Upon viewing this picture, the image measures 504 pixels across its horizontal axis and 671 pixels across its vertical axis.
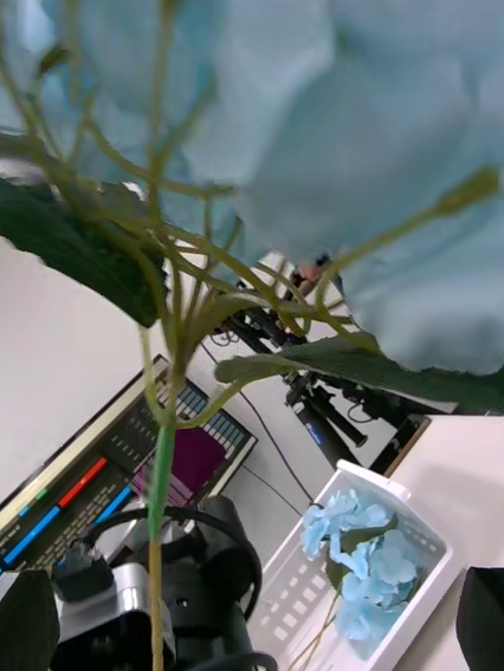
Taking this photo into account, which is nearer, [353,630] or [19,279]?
[353,630]

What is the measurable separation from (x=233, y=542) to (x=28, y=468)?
2.016 meters

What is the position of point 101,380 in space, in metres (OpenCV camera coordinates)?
(-0.710, 0.215, 2.173)

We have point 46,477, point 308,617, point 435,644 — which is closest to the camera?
point 435,644

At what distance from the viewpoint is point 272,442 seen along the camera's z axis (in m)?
2.279

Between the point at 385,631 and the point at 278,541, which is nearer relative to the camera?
the point at 385,631

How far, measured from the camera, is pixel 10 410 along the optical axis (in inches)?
80.98

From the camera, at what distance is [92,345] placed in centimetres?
219.6

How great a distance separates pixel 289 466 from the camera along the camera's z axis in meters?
2.281

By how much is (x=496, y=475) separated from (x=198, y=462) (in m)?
1.587

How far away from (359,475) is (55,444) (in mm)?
1765

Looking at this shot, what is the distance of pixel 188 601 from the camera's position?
10.06 inches

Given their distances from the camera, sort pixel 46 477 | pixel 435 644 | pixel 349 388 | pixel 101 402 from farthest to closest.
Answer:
pixel 101 402, pixel 46 477, pixel 349 388, pixel 435 644

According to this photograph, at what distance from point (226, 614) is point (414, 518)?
366 mm

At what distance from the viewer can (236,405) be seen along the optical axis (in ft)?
7.591

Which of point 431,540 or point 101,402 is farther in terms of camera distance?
point 101,402

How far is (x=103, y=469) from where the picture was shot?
186.6 centimetres

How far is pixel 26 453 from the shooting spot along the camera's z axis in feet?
6.647

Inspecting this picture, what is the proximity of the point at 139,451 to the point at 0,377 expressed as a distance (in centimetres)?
73.6

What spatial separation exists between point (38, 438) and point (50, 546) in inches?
21.53

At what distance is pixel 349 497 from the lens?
2.420ft

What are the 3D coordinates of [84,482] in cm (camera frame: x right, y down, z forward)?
(-66.4, 58.5, 181.1)

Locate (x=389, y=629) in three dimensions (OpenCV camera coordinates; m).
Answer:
(0.157, 0.335, 0.514)
